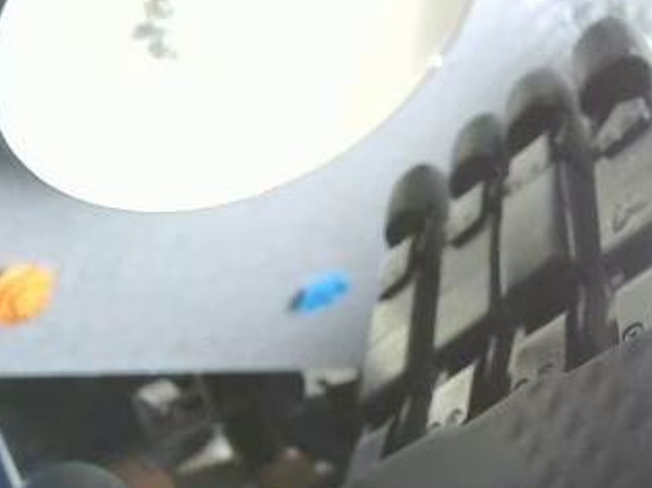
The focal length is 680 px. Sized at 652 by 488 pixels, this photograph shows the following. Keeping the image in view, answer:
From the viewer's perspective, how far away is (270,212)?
43.3 cm

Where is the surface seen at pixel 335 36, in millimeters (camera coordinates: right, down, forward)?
(5, -89, 310)

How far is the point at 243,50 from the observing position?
0.997 feet

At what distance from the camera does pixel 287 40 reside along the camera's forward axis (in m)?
0.310

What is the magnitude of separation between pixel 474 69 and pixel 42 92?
24.0 cm

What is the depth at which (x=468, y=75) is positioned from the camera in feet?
1.319

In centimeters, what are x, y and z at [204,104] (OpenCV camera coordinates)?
(-5.0, -5.8, 31.1)

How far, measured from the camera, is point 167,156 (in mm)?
304

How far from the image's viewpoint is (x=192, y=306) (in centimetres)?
49.4

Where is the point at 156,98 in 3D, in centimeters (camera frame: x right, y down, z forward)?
(-6.6, -5.7, 29.8)

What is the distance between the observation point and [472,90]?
0.418 m

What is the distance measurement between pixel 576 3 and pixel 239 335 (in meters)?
0.362

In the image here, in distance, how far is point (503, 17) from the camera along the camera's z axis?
37.1 centimetres

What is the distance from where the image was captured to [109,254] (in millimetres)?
389
